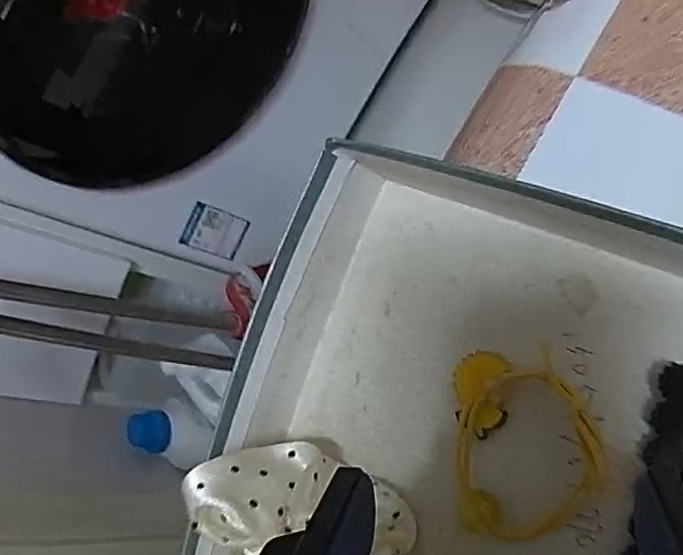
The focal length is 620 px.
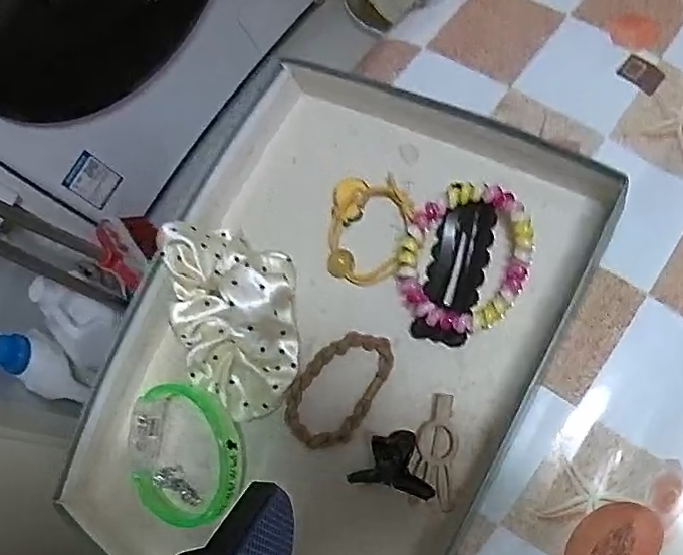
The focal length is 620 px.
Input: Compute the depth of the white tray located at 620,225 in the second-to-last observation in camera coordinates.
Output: 14.6 centimeters.
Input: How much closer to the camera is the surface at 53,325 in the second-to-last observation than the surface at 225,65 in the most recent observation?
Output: 47.3 centimeters.
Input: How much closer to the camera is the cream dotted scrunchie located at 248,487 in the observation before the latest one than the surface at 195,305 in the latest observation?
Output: 13.7 centimeters.
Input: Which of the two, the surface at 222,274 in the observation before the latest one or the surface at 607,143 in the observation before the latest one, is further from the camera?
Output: The surface at 222,274 in the observation before the latest one.
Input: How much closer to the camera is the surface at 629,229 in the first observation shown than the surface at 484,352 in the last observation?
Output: 14.3 centimeters.
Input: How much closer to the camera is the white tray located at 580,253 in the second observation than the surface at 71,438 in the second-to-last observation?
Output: 50.8 centimeters.
